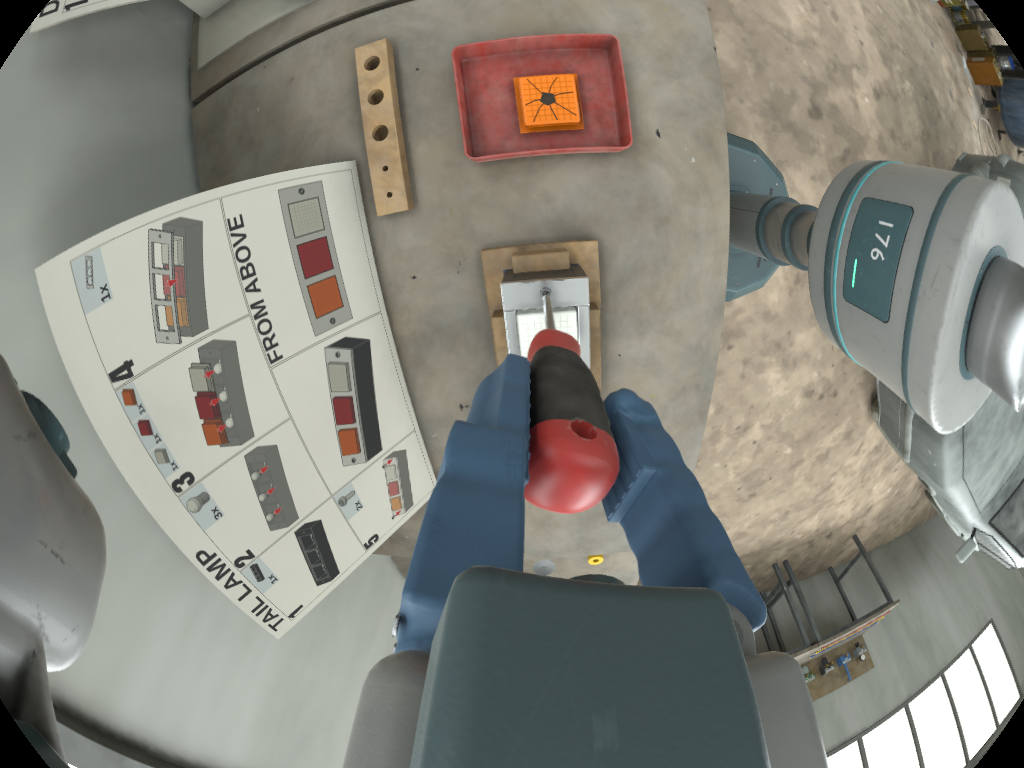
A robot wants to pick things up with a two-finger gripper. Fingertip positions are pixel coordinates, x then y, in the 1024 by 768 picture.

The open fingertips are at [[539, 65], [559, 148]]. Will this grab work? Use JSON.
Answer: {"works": true}

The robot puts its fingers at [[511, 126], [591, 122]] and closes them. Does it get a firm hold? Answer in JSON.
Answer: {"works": true}

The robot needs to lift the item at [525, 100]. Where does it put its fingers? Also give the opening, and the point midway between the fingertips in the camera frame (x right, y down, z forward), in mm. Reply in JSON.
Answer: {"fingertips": [[503, 107], [593, 100]], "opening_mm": 81, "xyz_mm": [32, -248, 252]}

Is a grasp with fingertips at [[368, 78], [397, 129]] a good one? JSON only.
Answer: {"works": false, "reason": "too_narrow"}

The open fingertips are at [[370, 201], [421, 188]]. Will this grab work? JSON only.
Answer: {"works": false, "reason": "off_balance"}

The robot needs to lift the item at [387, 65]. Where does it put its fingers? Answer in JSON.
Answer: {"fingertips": [[359, 132], [411, 117]]}

